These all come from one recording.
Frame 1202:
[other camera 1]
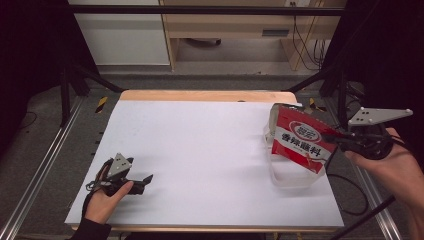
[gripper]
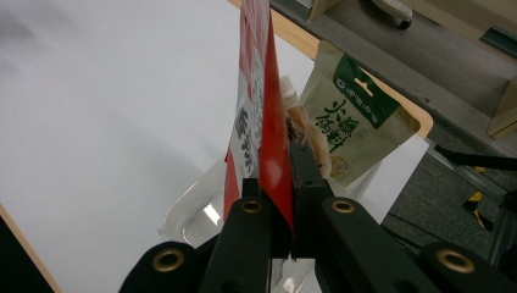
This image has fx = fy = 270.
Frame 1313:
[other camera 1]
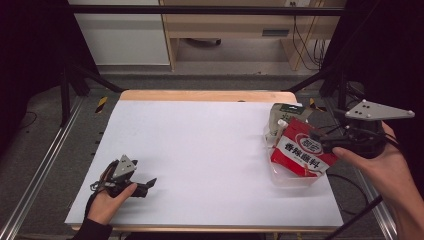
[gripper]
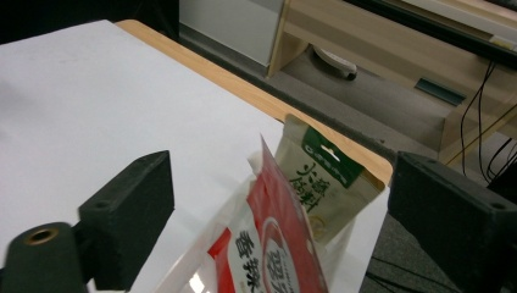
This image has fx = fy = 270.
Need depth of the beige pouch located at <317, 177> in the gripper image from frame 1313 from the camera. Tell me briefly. About 31.8 cm.
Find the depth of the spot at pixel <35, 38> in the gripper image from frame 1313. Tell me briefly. About 57.8 cm.
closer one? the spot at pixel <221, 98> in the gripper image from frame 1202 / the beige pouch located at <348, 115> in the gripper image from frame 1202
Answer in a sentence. The closer one is the beige pouch located at <348, 115> in the gripper image from frame 1202.
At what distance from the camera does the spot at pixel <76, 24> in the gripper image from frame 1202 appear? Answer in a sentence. It's roughly 46.3 cm from the lens.
